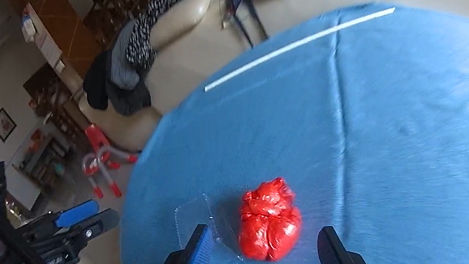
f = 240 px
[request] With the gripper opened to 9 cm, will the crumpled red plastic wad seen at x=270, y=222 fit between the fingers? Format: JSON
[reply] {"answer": true}
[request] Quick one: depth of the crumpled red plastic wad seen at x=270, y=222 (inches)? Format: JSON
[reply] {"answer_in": 8.1}
